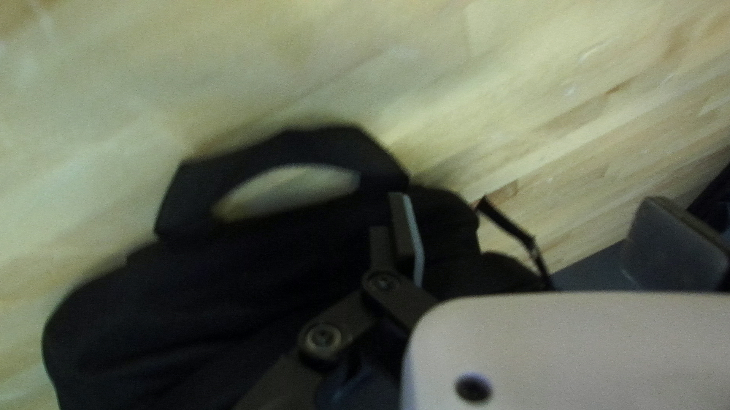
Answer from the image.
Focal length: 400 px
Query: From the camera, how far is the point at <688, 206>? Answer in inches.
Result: 23.0 in.
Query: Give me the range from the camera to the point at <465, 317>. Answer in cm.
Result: 8.4 cm.
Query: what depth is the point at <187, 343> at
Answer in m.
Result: 0.177 m.
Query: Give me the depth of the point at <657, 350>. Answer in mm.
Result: 70 mm.
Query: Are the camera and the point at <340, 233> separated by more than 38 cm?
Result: No.
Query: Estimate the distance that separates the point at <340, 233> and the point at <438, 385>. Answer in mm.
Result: 129 mm.
